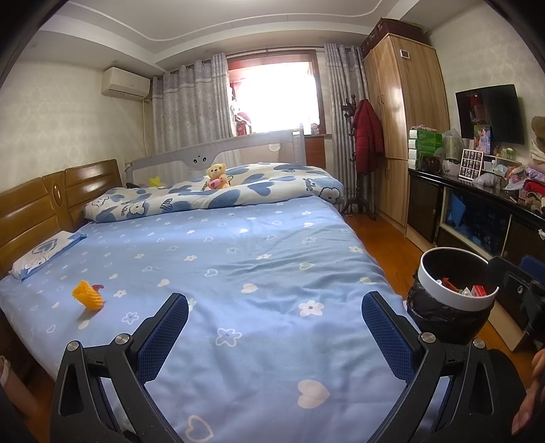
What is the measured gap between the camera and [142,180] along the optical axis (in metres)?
1.825

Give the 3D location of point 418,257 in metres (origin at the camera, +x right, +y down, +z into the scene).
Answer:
(1.103, 0.175, 1.357)

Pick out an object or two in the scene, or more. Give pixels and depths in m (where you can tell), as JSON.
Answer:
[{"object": "wooden headboard", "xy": [41, 211]}, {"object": "folded quilt", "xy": [238, 187], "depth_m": 1.206}, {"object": "teddy bear", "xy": [216, 175], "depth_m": 1.336}, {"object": "black liner", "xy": [439, 306], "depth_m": 0.274}, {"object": "yellow foam fruit net", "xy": [88, 294]}, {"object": "blue flowered bed sheet", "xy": [238, 258], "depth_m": 0.575}]

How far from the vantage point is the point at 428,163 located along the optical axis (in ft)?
4.107

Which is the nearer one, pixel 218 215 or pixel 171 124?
pixel 218 215

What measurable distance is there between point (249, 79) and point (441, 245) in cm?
294.1

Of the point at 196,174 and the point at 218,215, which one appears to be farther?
the point at 196,174

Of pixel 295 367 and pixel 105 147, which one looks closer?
pixel 295 367

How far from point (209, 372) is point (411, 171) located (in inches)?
73.83

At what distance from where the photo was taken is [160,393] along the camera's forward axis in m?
0.183

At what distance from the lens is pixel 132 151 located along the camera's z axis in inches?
78.76

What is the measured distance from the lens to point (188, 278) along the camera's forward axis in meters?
0.497

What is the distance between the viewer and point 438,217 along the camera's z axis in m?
1.165

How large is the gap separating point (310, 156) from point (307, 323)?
2407 millimetres

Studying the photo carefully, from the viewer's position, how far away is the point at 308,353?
0.782 ft

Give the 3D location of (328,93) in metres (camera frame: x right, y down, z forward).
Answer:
(0.629, -1.683, 2.041)

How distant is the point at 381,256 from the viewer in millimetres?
1467

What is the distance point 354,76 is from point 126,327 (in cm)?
287.3
